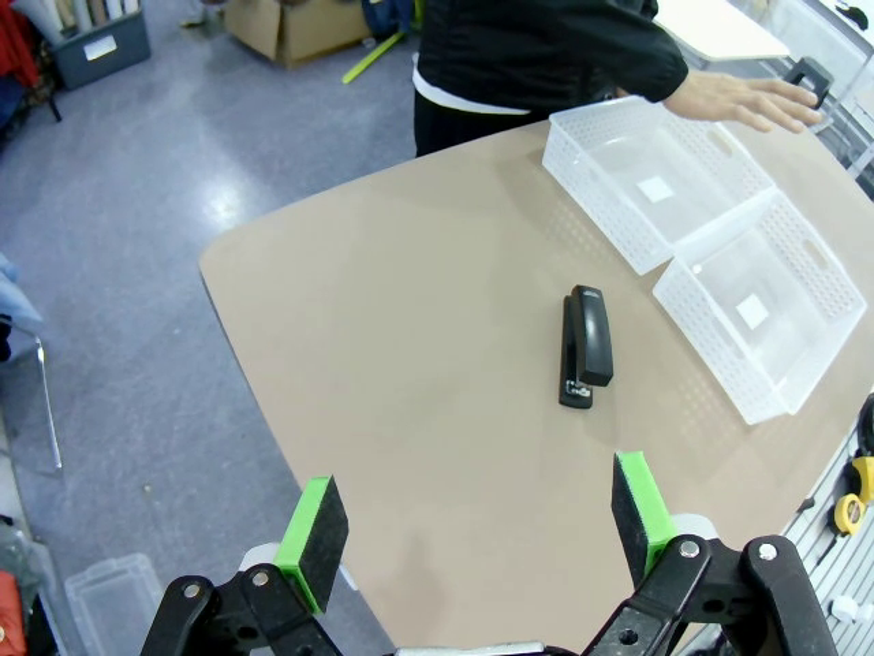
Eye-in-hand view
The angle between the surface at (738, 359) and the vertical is 9°.
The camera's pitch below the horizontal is 62°.
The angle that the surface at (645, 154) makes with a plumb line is 89°.
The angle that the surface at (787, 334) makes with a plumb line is 89°.
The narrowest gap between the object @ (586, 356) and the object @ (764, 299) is 8.4 cm.
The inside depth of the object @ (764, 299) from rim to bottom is 7.2 cm.
